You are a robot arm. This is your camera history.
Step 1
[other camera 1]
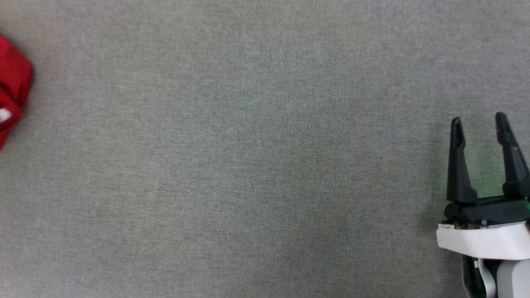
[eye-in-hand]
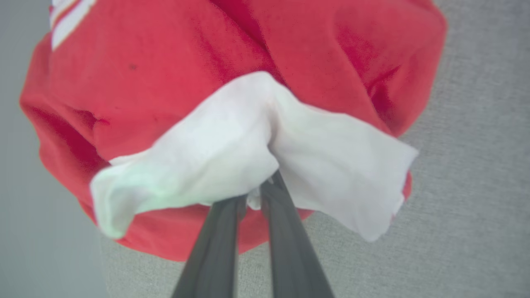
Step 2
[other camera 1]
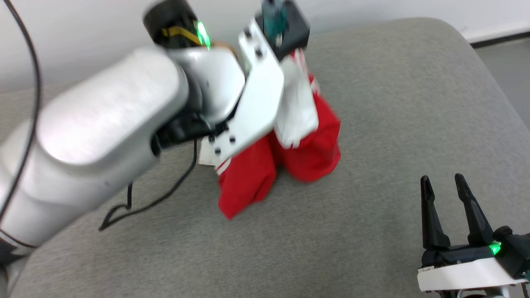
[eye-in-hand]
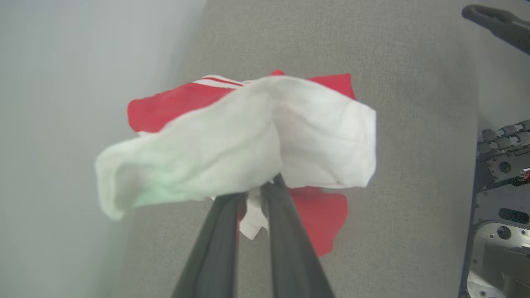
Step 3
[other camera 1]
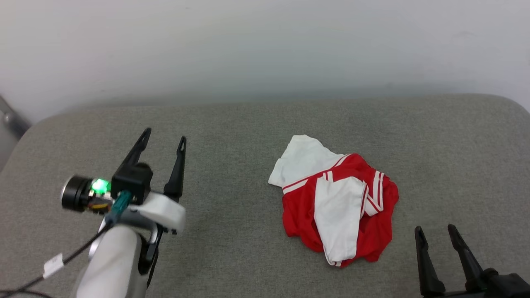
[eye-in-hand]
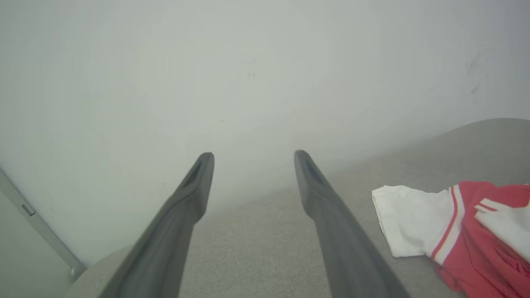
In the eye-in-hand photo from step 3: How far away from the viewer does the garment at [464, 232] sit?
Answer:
It's roughly 21.3 cm from the lens.
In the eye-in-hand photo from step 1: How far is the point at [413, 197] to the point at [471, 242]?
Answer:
Roughly 5.2 cm in a straight line.
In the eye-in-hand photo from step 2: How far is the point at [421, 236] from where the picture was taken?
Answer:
That's 26.1 cm.
